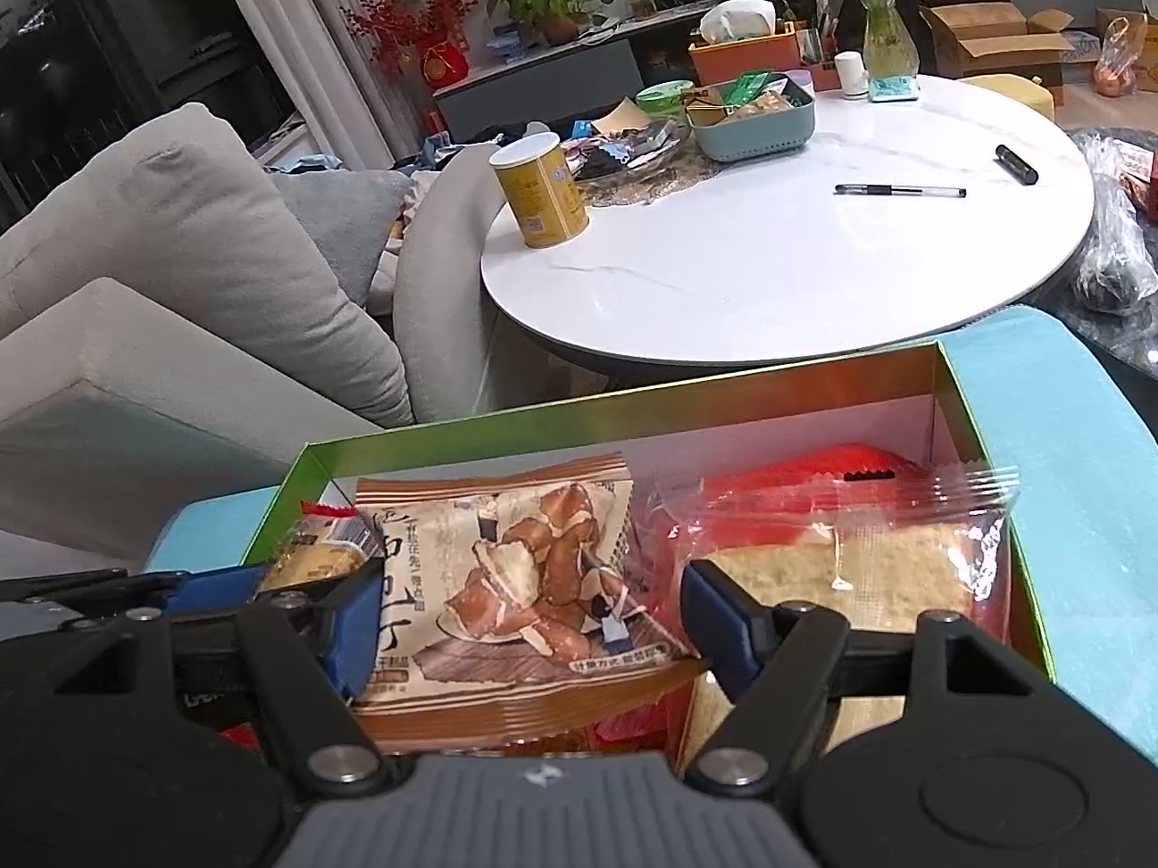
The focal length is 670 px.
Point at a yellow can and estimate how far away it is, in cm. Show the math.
Position in the image: (548, 209)
Opposite edges: (509, 204), (571, 177)
Apparent span = √((571 - 509)² + (204 - 177)²) = 68 px
Actual span ≈ 7.6 cm
Distance from the camera = focal length × actual span / apparent span = 670 × 7.6 / 68 = 74.9 cm
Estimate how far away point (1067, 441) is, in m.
0.214
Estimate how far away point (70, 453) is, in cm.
38.6
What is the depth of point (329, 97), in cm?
187.9
